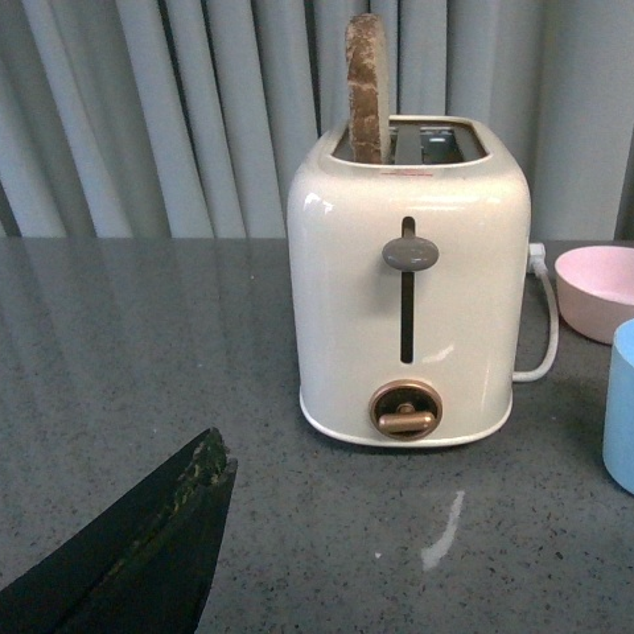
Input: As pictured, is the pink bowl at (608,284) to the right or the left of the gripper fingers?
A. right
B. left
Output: A
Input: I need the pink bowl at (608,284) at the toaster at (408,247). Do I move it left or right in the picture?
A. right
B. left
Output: B
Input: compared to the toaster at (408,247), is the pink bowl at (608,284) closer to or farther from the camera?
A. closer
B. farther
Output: B
